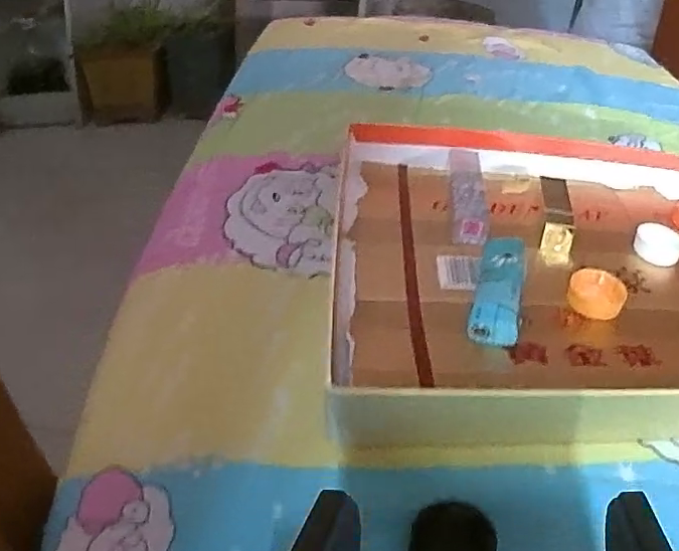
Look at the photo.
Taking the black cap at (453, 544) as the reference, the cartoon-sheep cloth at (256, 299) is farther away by 0.111 metres.
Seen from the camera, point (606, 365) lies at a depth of 0.256 metres.
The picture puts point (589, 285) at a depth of 0.298 metres.
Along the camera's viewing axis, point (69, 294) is 1.177 metres out.
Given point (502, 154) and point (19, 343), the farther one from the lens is point (19, 343).
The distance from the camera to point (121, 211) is 1.403 metres.
